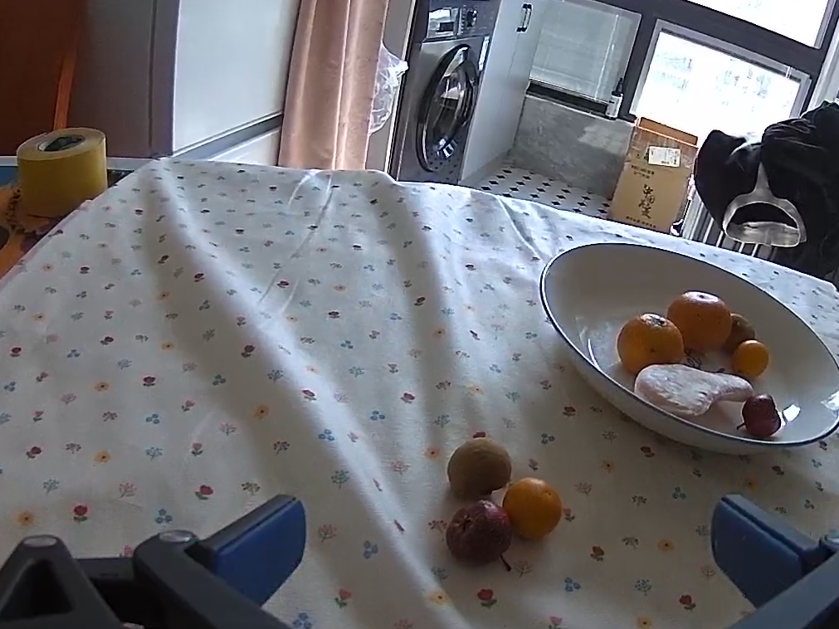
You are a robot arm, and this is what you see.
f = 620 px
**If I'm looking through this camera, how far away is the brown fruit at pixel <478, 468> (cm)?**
The brown fruit at pixel <478, 468> sits about 26.1 centimetres away.

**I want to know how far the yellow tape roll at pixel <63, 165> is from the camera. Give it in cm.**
Approximately 36.7 centimetres.

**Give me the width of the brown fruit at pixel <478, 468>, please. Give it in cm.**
Somewhere near 2.8 centimetres.

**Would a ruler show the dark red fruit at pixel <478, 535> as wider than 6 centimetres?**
no

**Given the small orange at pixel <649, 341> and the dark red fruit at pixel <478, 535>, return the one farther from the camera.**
The small orange.

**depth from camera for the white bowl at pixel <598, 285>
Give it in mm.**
Looks like 417 millimetres.

